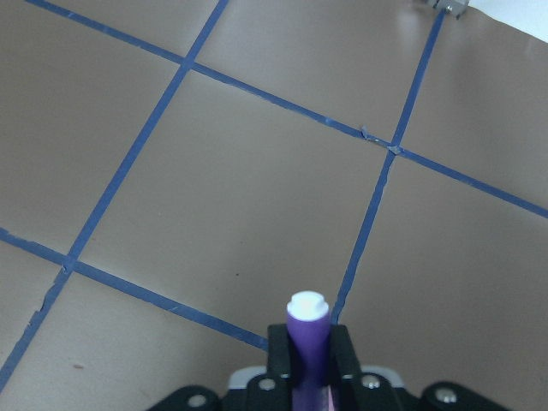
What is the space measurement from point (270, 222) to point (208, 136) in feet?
0.364

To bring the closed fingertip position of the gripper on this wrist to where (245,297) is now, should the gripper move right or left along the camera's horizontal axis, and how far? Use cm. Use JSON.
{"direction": "left", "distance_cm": 4.1}

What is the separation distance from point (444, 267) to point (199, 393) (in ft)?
1.142

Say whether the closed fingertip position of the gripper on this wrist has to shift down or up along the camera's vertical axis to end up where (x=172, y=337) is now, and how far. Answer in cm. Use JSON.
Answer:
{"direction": "down", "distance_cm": 5.7}

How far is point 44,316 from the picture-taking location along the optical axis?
341 mm

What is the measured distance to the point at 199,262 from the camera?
371 millimetres

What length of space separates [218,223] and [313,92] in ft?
0.606

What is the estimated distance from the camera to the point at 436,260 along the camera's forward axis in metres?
0.401

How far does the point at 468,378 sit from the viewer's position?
0.368 metres

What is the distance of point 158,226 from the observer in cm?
37.7

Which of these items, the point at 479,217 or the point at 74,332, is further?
the point at 479,217

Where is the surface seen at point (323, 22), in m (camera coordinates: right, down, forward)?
(0.056, -0.221, 0.475)

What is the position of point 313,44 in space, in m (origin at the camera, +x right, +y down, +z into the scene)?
(0.044, -0.191, 0.464)

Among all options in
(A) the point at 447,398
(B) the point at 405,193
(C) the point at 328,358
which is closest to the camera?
(A) the point at 447,398

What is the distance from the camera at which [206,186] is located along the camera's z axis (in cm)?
39.5

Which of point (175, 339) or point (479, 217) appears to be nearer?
point (175, 339)

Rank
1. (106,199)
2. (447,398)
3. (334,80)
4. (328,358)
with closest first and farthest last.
(447,398) < (328,358) < (106,199) < (334,80)

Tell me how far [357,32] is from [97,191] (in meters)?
0.346

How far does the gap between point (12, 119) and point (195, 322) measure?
27.2cm

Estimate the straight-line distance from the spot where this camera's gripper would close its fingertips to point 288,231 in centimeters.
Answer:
23.3

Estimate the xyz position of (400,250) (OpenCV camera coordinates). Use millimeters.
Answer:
(125, 44, 400)

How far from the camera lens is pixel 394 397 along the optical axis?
10.2 centimetres

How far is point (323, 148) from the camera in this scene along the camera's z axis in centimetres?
42.4

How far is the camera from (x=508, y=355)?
1.245ft

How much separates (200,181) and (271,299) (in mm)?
134

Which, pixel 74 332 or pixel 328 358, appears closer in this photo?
pixel 328 358

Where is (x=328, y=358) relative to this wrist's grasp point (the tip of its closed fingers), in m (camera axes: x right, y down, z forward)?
(0.005, -0.007, -0.028)
